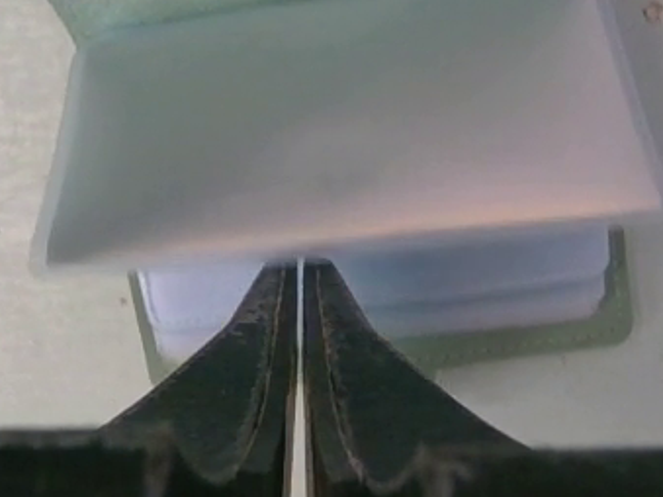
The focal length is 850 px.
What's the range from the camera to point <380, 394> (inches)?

3.4 in or so.

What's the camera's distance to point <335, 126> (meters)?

0.131 m, roughly.

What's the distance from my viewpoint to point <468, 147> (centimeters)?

Point <468, 147> sits about 12.7 cm away.

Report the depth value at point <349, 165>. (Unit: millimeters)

It's roughly 127 mm from the lens.

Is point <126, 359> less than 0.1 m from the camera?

No

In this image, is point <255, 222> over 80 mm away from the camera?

Yes

